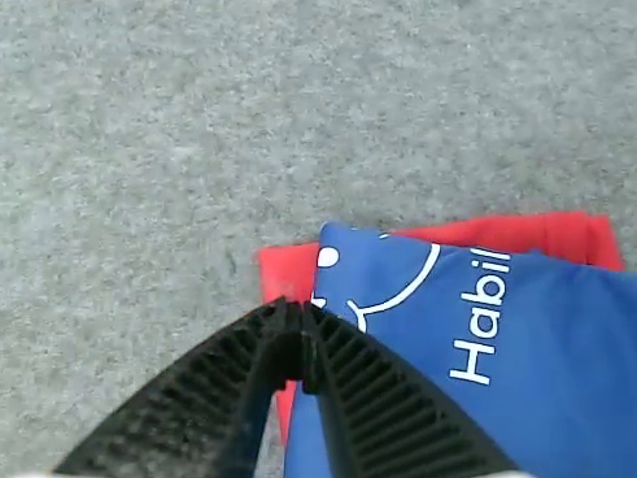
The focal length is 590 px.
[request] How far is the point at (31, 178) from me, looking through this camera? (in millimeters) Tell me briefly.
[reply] The point at (31, 178) sits about 324 millimeters away.
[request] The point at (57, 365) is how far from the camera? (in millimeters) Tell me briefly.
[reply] Somewhere near 299 millimeters.
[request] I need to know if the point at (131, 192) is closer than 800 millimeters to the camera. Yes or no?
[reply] Yes.
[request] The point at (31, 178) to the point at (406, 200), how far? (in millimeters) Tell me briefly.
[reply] ~202 millimeters
